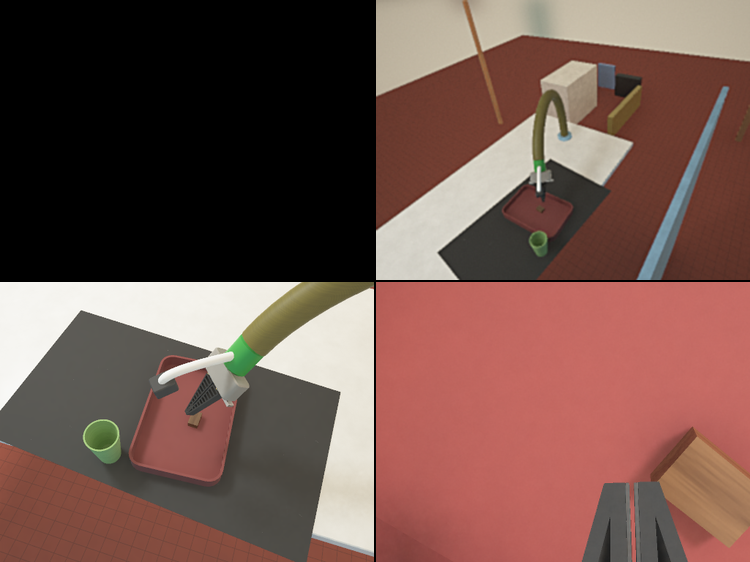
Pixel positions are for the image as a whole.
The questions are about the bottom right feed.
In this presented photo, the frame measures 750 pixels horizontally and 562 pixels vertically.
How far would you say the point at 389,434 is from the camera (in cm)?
20.4

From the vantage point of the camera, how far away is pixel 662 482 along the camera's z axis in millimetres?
186

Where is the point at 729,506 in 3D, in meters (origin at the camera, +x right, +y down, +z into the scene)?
(0.053, 0.027, 0.185)

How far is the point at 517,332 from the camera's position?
192 mm

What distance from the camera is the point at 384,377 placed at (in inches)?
7.85

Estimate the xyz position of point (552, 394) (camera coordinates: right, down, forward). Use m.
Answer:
(-0.003, -0.009, 0.195)

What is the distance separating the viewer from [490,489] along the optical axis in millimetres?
205

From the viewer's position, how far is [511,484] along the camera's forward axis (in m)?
0.204

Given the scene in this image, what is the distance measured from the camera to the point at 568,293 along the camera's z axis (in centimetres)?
18.7

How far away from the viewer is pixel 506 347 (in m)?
0.193

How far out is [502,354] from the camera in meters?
0.194
